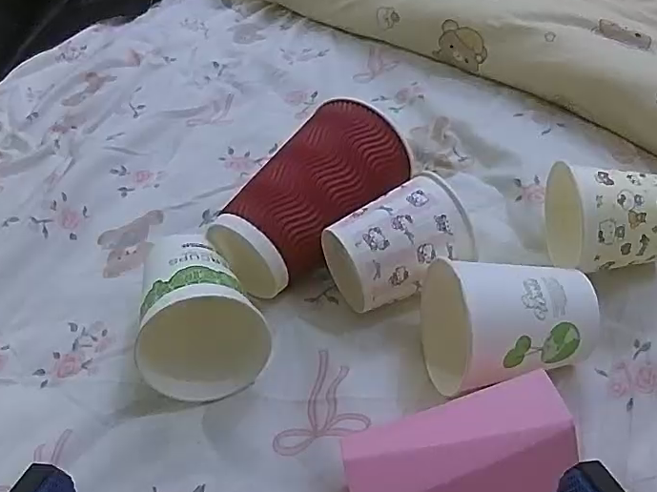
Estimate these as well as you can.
<question>Suppose the image is mirrored so that its left and right trade places. Is the pink faceted cup at 459,465 then on the right or left side?</question>
<answer>left</answer>
<question>A person stands opposite the camera, facing it. Is 'reach left from the green-banded white cup at 199,317' the right advice for getting the red ribbed cup at 314,188?</question>
<answer>yes</answer>
<question>Should a gripper that must stay clear of the red ribbed cup at 314,188 avoid moving right from the green-banded white cup at 199,317, as seen by the camera?</question>
<answer>yes</answer>
<question>If the robot was trying to centre the green tree, did its aim overshoot to the left?</question>
<answer>yes</answer>
<question>With y measured upward from the image's bottom edge, which of the pink faceted cup at 459,465 or the red ribbed cup at 314,188 comes first when sorting by y descending?</question>
<answer>the red ribbed cup</answer>
